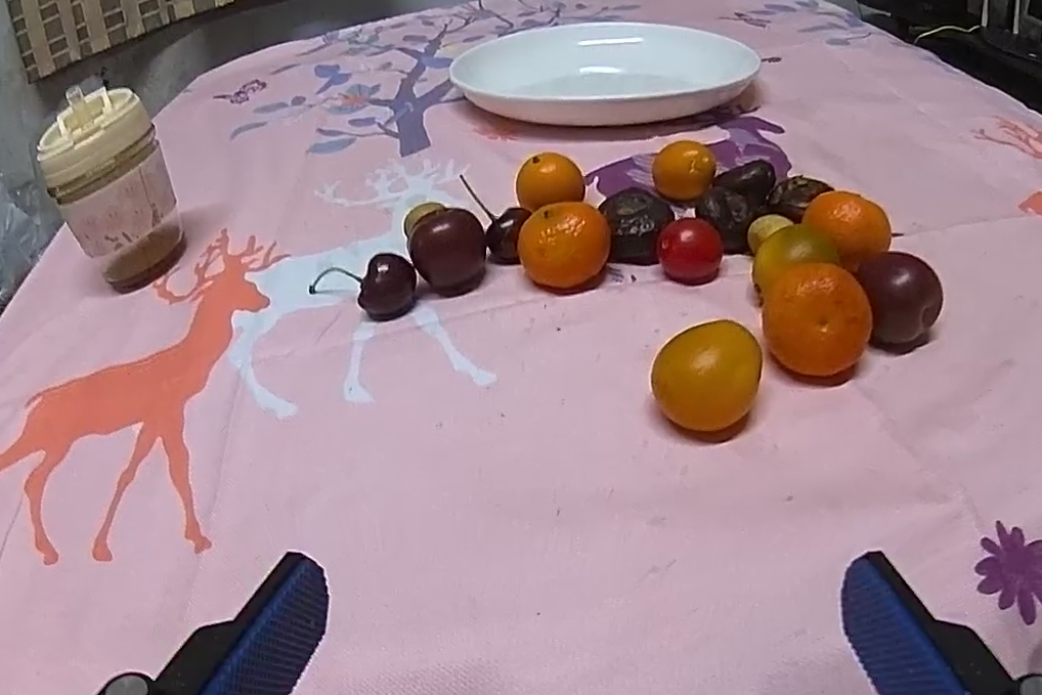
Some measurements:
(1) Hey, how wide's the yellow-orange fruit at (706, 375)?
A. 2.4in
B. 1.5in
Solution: B. 1.5in
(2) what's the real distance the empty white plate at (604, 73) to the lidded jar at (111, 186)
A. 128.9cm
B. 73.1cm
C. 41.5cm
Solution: C. 41.5cm
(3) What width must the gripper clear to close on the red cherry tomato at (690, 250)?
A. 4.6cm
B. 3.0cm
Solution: B. 3.0cm
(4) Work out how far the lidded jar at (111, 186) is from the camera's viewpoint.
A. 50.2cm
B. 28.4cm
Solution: B. 28.4cm
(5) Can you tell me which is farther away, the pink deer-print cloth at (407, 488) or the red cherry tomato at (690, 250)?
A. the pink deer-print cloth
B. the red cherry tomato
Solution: B. the red cherry tomato
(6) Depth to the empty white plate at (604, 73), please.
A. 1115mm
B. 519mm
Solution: B. 519mm
